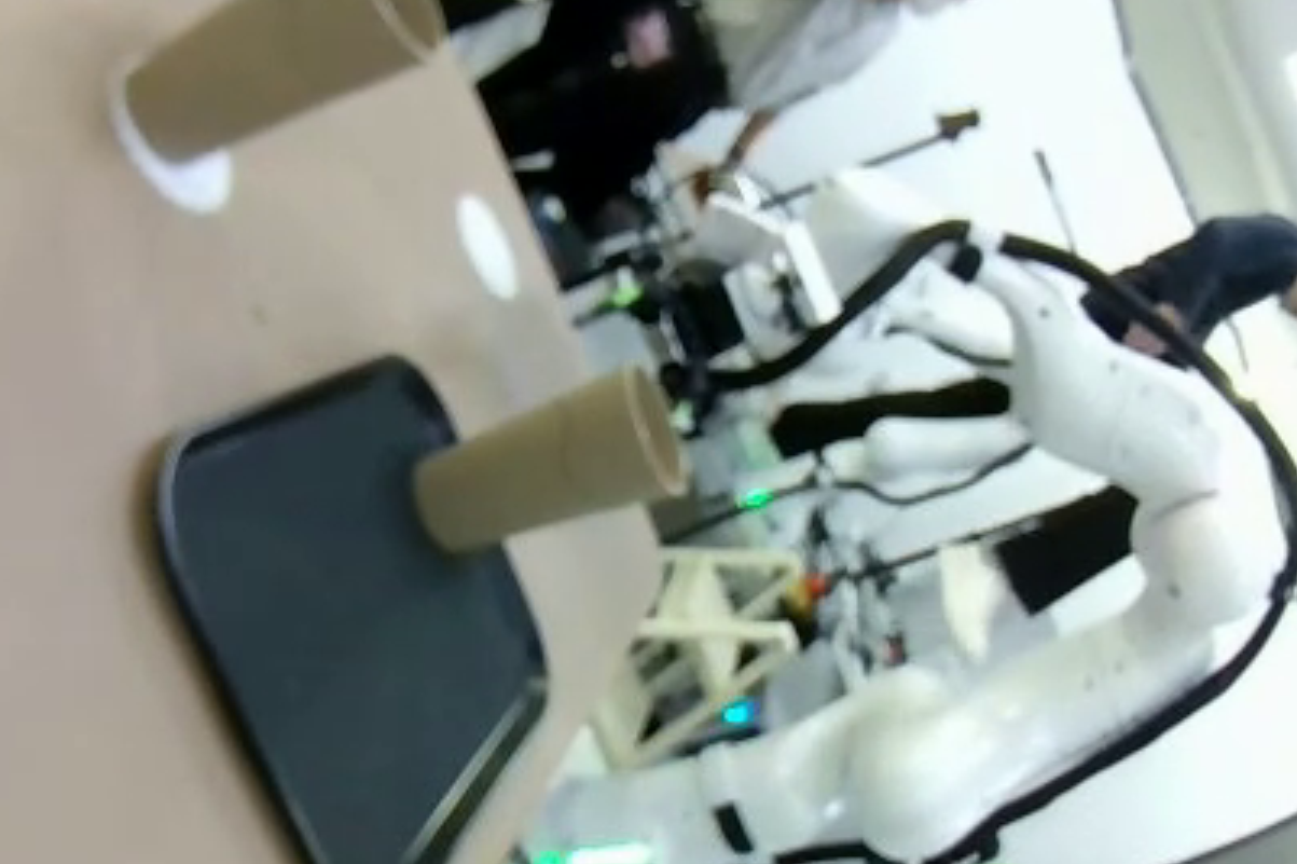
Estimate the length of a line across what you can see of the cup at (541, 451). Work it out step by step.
Physical size ≈ 6.9 cm
Opposite edges: (528, 413), (564, 520)
Size in the image = √((564 - 528)² + (520 - 413)²) = 113 px
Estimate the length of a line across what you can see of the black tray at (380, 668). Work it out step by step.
Physical size ≈ 26.1 cm
Opposite edges: (269, 406), (455, 844)
Size in the image = √((455 - 269)² + (844 - 406)²) = 476 px
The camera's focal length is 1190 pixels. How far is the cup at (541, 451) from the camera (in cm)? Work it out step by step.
Distance = focal length · physical size / size in the image = 1190 · 6.9 / 113 = 72.7 cm
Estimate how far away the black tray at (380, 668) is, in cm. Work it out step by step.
Distance = focal length · physical size / size in the image = 1190 · 26.1 / 476 = 65.2 cm
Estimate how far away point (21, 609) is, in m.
0.423
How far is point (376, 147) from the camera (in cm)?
88.8
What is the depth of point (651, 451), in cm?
69.1
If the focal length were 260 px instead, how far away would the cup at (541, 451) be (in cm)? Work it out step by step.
Distance = focal length · physical size / size in the image = 260 · 6.9 / 113 = 15.9 cm
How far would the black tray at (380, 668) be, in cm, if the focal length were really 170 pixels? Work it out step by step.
Distance = focal length · physical size / size in the image = 170 · 26.1 / 476 = 9.3 cm
